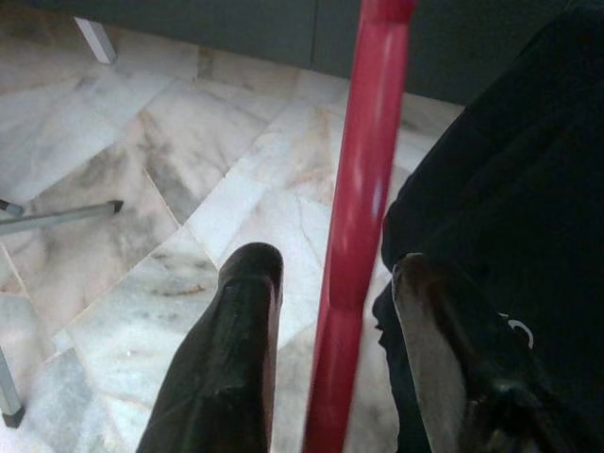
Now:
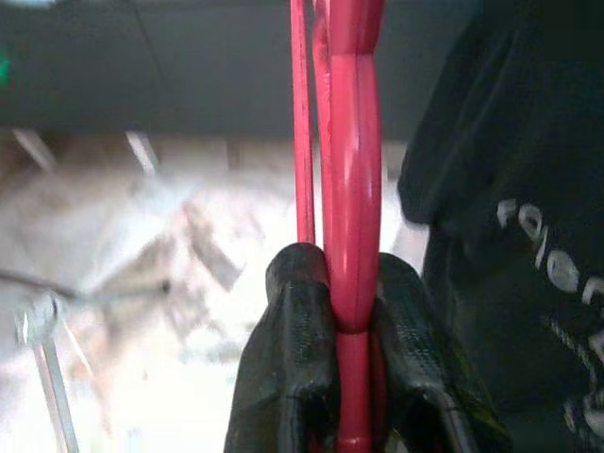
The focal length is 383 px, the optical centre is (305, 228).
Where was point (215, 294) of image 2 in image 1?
[166, 224]
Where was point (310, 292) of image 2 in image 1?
on the gripper
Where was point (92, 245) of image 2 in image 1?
[31, 146]
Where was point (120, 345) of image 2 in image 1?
[58, 266]
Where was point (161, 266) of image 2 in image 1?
[110, 183]
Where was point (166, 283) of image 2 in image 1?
[114, 204]
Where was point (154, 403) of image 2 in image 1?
[92, 330]
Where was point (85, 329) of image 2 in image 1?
[21, 245]
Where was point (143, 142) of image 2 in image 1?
[97, 32]
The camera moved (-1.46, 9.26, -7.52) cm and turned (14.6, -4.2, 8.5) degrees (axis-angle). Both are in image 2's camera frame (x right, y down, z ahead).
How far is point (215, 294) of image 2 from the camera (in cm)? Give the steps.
Same point in image 1: (166, 224)
Lens distortion: small
Without the rotation = (166, 224) rotated by (-14.6, 4.2, -8.5) degrees = (201, 341)
Shift in y = 341 − 294 = 47 px
Pixels from centre = 341 − 228 = 113 px
Depth = (focal length × move down − pixels from centre × move ahead) ÷ shift = (383 × 9.26 − 113 × (-7.52)) ÷ 47 = (3546.58 − (-849.76)) ÷ 47 = 4396.34 ÷ 47 = 93.5 cm
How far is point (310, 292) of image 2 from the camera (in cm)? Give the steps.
Same point in image 1: it moves with the camera, so can't triangulate
Depth ≈ 7.0 cm
